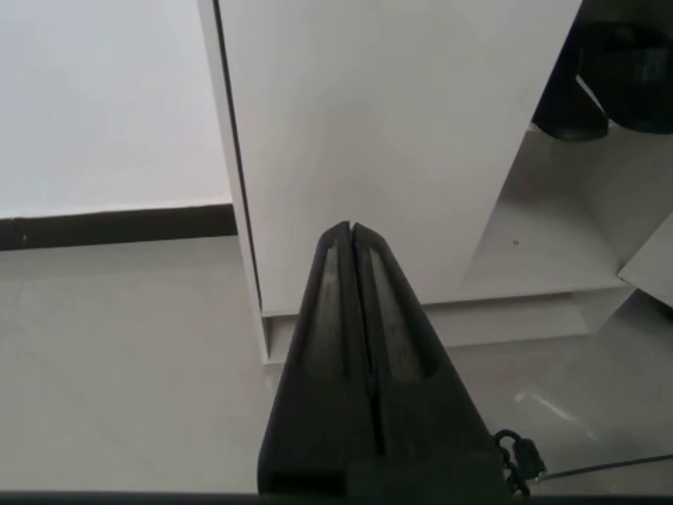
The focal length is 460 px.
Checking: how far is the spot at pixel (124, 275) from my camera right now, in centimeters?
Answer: approx. 61.8 cm
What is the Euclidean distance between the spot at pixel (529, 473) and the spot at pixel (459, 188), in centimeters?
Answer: approx. 32.6 cm
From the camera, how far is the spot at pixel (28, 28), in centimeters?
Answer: approx. 44.3 cm
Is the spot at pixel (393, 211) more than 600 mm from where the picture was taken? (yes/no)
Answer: no
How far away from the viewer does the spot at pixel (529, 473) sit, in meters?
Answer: approx. 0.487 m
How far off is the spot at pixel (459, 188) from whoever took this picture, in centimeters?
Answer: approx. 36.9 cm
